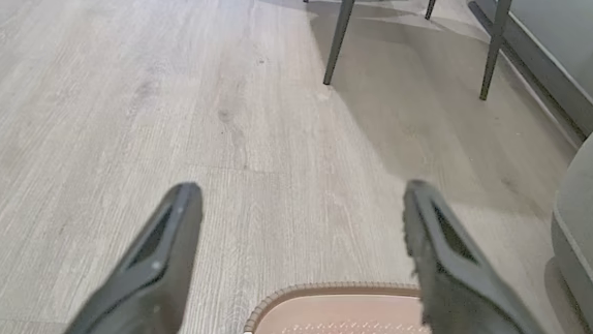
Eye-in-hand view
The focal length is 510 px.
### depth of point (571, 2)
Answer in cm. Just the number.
115.0

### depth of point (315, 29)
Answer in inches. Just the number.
53.5

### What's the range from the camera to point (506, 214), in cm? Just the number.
88.9

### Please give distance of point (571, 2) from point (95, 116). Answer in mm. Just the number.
1089

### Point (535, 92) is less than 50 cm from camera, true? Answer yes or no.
No.

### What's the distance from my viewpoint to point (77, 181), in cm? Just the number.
80.1

